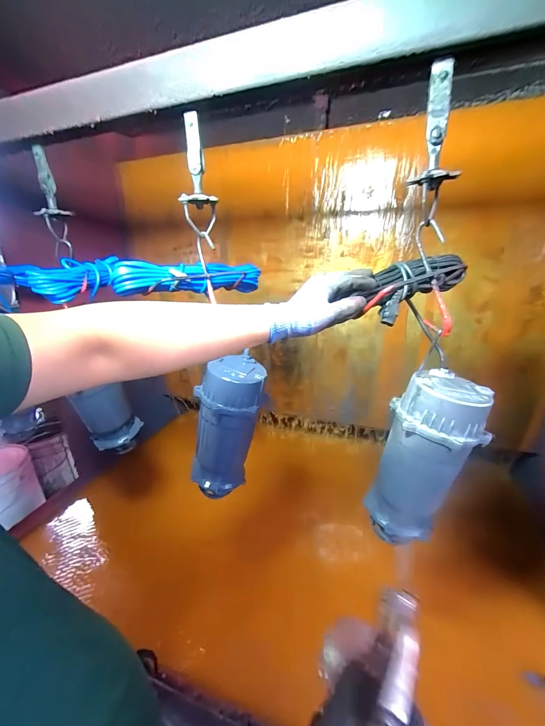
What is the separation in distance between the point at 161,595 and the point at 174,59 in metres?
1.429

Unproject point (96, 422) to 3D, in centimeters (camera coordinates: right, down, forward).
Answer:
(-50.0, 17.3, 89.0)

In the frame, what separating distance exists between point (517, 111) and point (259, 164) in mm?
859

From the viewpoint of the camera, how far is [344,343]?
4.589 feet

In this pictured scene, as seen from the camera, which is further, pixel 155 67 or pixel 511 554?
pixel 511 554

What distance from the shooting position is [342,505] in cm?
126.2

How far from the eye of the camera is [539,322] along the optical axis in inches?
43.13

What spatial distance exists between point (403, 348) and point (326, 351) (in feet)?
1.072

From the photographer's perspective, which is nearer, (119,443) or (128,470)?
(119,443)

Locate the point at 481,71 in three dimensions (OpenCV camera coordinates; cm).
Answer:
(67.4, -93.5, 104.7)

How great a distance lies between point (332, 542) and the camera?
1166 mm

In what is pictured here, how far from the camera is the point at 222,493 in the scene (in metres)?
0.776

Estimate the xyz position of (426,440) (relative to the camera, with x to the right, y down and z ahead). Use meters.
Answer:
(0.271, 0.139, 0.549)

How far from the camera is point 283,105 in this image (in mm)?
1300

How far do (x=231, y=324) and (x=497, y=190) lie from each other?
1.103 metres

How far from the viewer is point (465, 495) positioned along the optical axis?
1.327 meters

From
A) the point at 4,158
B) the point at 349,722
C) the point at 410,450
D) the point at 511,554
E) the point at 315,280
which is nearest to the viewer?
the point at 349,722

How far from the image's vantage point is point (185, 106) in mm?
560

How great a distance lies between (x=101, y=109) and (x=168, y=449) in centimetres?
140.5

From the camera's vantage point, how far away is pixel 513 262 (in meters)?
1.101

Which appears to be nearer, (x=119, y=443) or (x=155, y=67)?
(x=155, y=67)

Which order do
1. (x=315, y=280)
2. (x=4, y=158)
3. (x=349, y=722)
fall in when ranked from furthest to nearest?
(x=4, y=158) > (x=315, y=280) > (x=349, y=722)

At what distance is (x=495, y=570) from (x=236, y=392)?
3.733 feet
